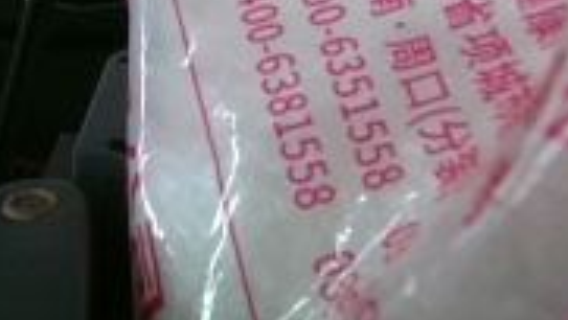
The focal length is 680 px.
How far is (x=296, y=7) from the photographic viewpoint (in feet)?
0.254

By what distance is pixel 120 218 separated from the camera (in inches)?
3.41

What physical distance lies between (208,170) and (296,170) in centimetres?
1.1

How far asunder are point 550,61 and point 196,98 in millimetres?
39

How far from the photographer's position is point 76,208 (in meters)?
0.080

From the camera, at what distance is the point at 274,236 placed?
0.250ft

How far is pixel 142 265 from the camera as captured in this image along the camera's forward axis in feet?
0.265

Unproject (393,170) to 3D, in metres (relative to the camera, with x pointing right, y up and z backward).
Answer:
(0.011, -0.001, -0.073)

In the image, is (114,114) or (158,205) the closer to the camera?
(158,205)

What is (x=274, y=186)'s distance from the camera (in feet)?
0.252

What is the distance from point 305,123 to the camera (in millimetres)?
76

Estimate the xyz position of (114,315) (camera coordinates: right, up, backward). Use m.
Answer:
(-0.020, -0.019, -0.082)

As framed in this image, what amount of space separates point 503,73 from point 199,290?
0.040 metres

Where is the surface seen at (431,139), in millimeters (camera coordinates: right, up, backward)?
(15, 2, -72)

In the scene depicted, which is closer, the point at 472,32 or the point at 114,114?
the point at 472,32

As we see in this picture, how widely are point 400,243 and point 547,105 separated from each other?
1.9 centimetres

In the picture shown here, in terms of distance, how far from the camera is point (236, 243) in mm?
77

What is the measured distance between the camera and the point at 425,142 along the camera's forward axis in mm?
73

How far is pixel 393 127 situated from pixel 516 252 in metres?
0.018
